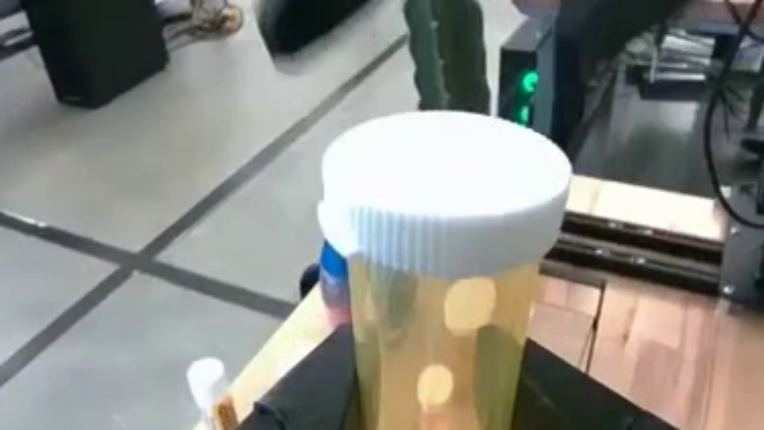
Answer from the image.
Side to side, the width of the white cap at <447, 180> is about 27 millimetres.
